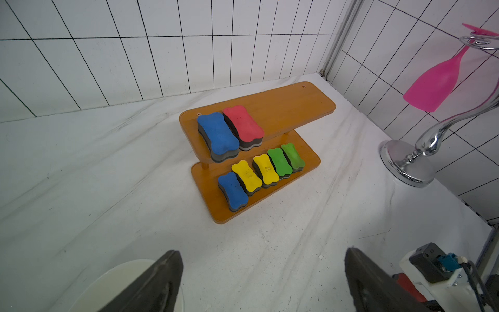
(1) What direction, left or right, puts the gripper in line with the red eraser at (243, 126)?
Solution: Should be left.
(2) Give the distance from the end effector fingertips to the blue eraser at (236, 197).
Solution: Something like 23.6 cm.
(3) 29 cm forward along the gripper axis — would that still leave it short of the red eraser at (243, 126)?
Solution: no
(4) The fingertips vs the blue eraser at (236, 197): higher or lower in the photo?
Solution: The fingertips are lower in the photo.
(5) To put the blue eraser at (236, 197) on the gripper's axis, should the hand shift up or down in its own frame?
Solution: Move down.
